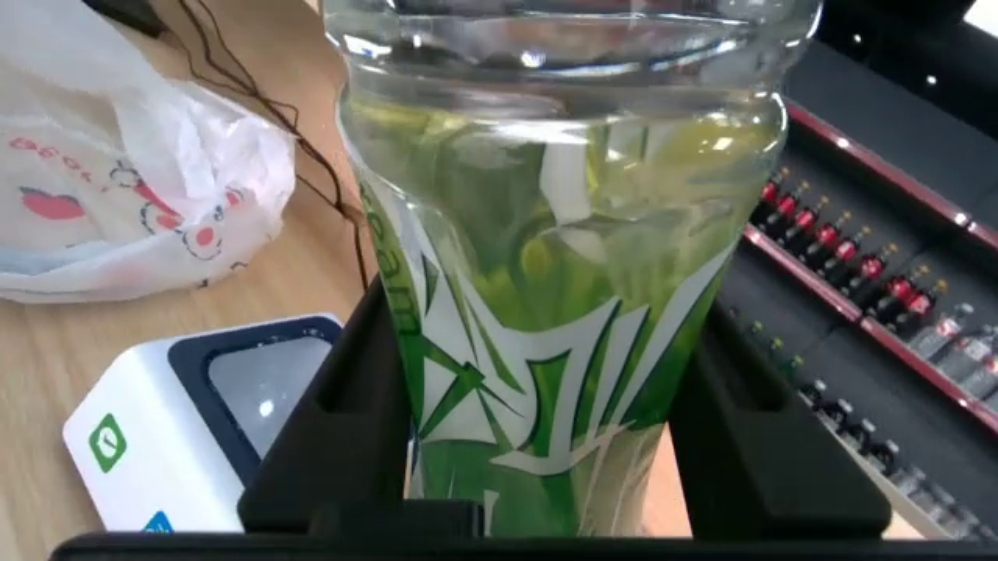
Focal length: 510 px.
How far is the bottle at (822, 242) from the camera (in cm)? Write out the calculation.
Actual size: about 24.7 cm
Opposite edges: (805, 263), (850, 212)
Apparent size = sqrt((850 - 805)^2 + (263 - 212)^2) = 68 px
Depth = focal length * actual size / apparent size = 510 * 24.7 / 68 = 185.2 cm
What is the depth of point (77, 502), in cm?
20.7
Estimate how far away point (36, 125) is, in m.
0.354
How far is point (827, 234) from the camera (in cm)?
184.0
